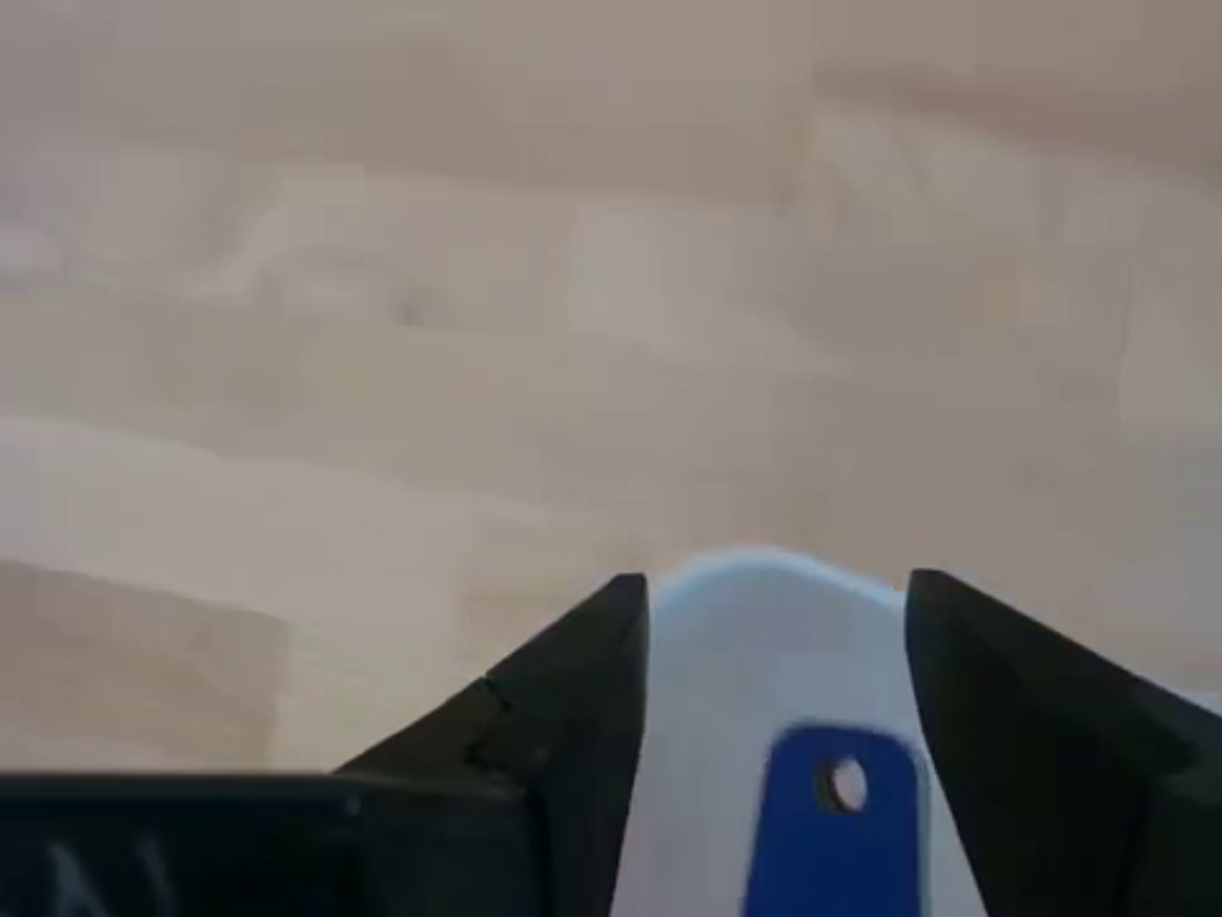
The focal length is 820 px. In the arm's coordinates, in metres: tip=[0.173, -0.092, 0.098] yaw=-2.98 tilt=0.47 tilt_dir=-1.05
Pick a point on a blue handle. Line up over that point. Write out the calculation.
Blue handle: pixel (831, 803)
Going straight down, the gripper lands at: (806, 561)
Error right in the image ≈ 0.005 m
Error up in the image ≈ -0.061 m
Image right, in the arm's axes = (cos(yaw), sin(yaw)) = (cos(-2.98), sin(-2.98)) = (-0.987, -0.161)
Image up, in the arm's axes = (-sin(yaw), cos(yaw)) = (0.161, -0.987)
Move = error right * image right + error up * image up = 0.005 * (-0.987, -0.161) + (-0.061) * (0.161, -0.987) = (-0.015, 0.059) m
Goal = tip + move = (0.173, -0.092) + (-0.015, 0.059) = (0.158, -0.033) m
Length of the move = sqrt((-0.015)^2 + 0.059^2) = 0.061 m
Lined up before the move (within 0.02 m)? 0.061 >= 0.02, so no
